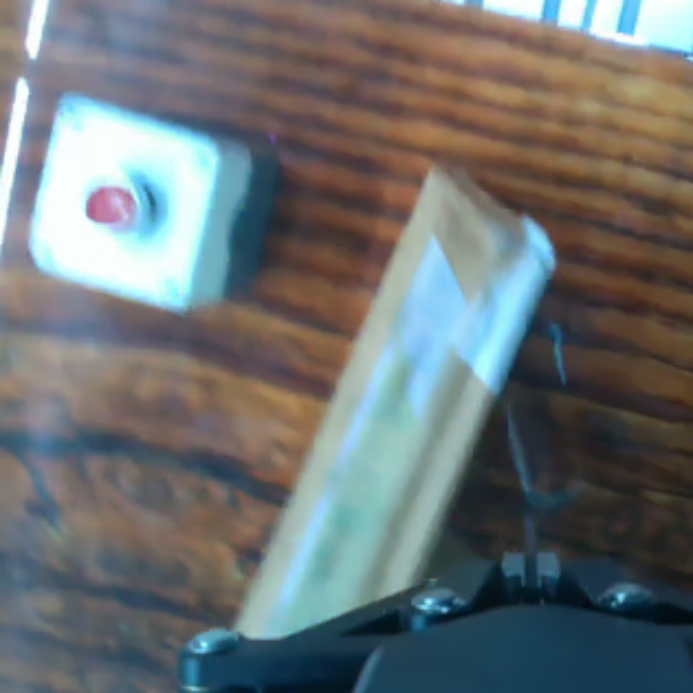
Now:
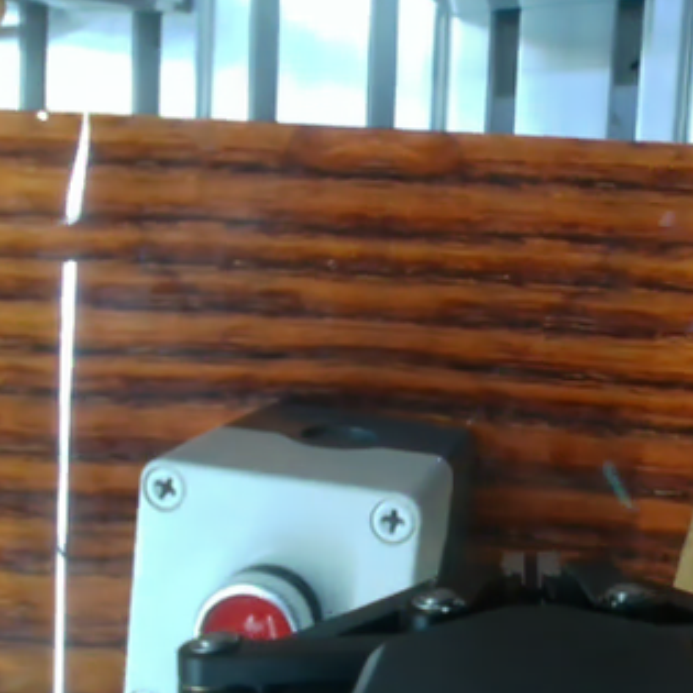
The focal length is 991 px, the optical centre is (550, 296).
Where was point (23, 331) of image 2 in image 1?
[0, 47]
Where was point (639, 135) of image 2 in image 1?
out of view
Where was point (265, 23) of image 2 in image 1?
out of view
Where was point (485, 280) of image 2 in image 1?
[301, 63]
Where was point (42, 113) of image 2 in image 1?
out of view
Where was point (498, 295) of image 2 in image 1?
[308, 74]
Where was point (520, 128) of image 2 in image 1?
out of view
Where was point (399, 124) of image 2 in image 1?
out of view
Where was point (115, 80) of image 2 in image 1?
out of view
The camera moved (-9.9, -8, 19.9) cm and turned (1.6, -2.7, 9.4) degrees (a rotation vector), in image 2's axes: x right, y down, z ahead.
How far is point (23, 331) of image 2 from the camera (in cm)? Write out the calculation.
In image 1: (0, 47)
Lens distortion: small
With the camera's turn undone = (0, 47) rotated by (-1.6, 2.7, -9.4) degrees = (32, 168)
Disparity in y = 168 - 331 = -163 px
Pixels from centre = 168 - 296 = -128 px
Depth = (focal length × move down - pixels from centre × move ahead) / disparity = (991 × (-8) - (-128) × 19.9) / (-163) = (-7928 - (-2547.2)) / (-163) = -5380.8 / (-163) = 33.0 cm
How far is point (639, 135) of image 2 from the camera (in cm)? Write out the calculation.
In image 1: out of view, so can't triangulate
Depth by eye ≈ 31.8 cm
